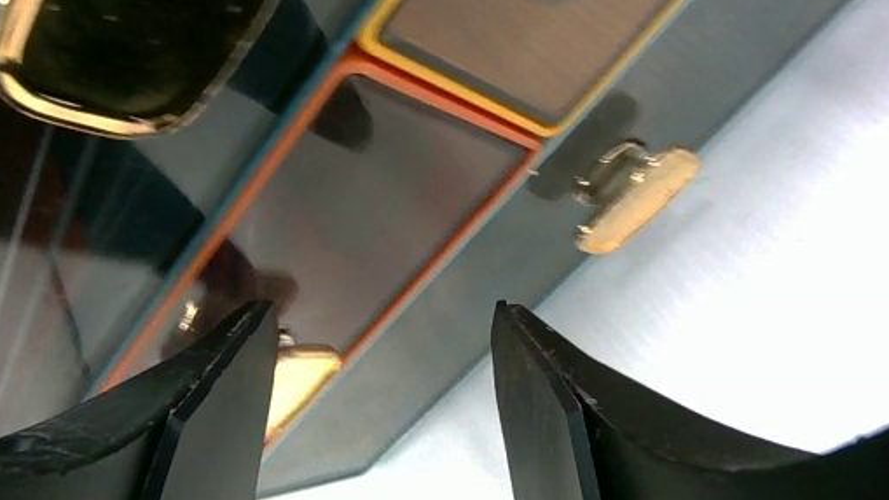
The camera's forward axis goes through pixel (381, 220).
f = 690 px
Relative to the gripper's fingertips, what are the x, y and z of the brass knob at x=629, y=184? Camera axes x right, y down, z forward; units inches. (2.6, -1.2, 1.4)
